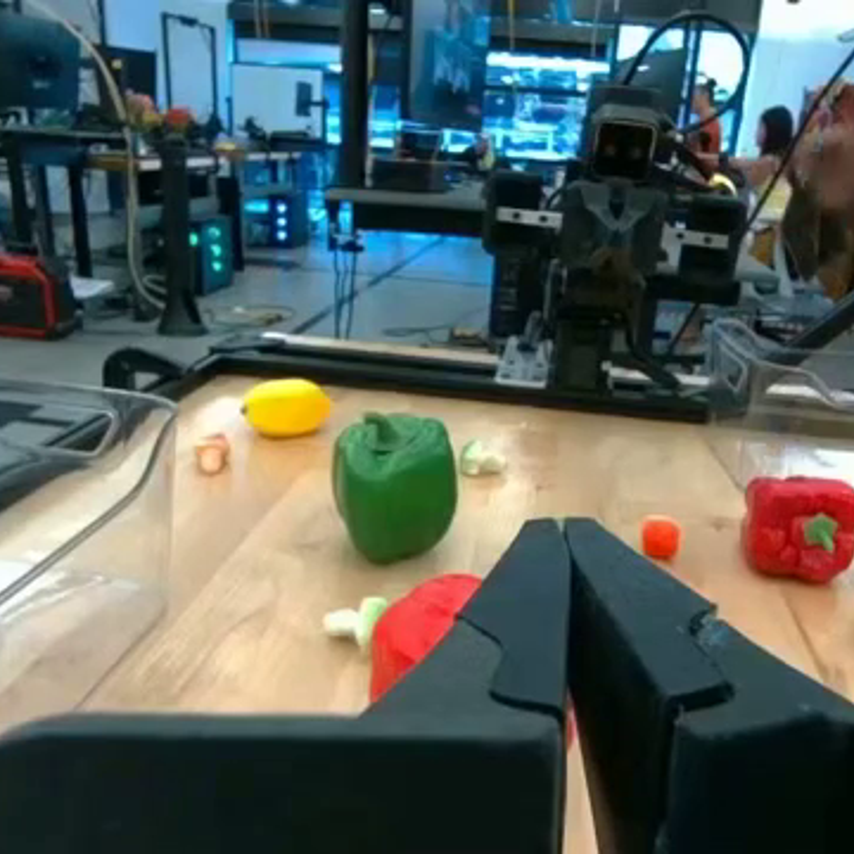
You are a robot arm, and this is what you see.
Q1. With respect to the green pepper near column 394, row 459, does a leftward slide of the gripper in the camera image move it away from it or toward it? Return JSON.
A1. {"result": "toward it"}

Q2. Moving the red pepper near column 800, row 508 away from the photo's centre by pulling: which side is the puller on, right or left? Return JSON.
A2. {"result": "right"}

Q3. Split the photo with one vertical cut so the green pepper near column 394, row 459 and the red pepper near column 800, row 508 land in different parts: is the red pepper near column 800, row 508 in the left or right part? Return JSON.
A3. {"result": "right"}

